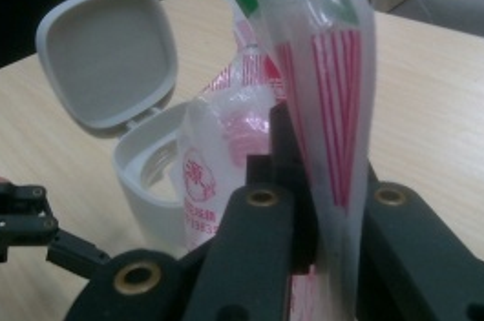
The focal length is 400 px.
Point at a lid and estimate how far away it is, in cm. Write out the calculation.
Pixel: (105, 39)
Edge pixels: (49, 82), (169, 29)
Span in the image = sqrt((169 - 49)^2 + (82 - 29)^2) = 131 px
Real span ≈ 7.6 cm
Distance = focal length * real span / span in the image = 400 * 7.6 / 131 = 23.2 cm
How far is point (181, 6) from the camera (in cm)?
65.1
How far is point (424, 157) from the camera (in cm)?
34.1
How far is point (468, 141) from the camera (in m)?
0.352
